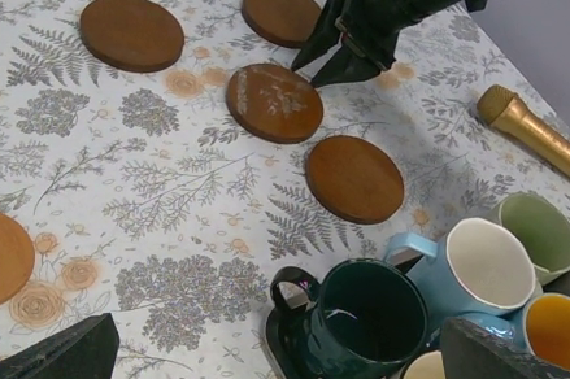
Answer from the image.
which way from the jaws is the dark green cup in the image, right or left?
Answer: right
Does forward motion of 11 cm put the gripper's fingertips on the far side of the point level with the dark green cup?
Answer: no
